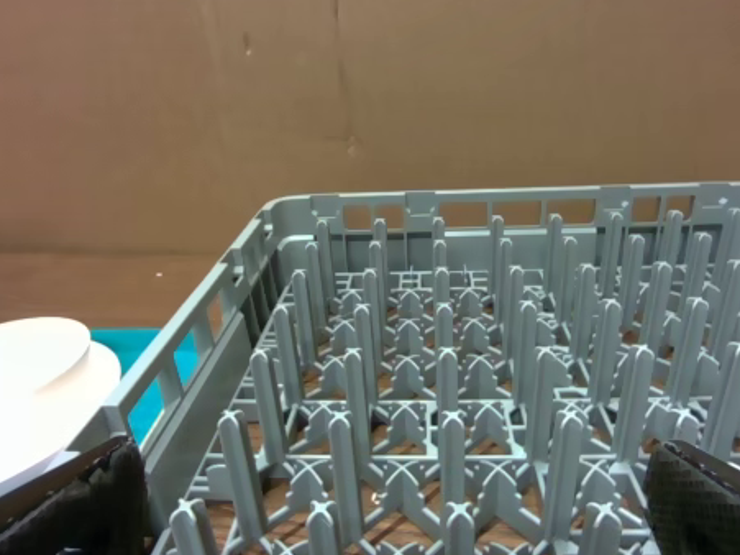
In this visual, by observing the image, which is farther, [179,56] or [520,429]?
[179,56]

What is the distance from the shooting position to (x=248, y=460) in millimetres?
262

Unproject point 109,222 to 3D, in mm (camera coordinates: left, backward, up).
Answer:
(330, -690, 70)

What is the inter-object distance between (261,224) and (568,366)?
286 millimetres

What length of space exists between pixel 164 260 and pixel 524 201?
0.443 m

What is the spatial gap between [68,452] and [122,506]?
16.4 cm

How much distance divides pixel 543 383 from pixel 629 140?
36.3 cm

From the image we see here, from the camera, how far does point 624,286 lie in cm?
44.9

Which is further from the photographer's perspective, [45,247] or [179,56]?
[45,247]

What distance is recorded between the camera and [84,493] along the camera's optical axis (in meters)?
0.080

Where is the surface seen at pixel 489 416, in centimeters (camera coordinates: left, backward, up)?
(-7.7, -33.8, -8.9)

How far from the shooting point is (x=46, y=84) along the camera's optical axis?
2.056 feet

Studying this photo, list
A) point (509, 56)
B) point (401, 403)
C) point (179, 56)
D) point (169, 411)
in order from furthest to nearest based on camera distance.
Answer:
point (179, 56), point (509, 56), point (401, 403), point (169, 411)

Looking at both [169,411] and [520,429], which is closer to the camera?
[169,411]

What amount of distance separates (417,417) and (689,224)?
346 mm

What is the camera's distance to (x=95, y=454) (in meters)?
0.085

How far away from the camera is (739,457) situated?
0.296 m

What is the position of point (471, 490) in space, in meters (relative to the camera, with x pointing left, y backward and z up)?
(-0.056, -0.288, -0.116)

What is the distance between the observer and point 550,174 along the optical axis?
56.6 centimetres

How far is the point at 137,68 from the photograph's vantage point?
599 millimetres

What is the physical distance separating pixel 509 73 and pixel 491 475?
410mm

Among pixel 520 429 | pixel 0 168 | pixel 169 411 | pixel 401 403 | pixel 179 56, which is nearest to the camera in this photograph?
pixel 169 411

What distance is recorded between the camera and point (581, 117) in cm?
53.6
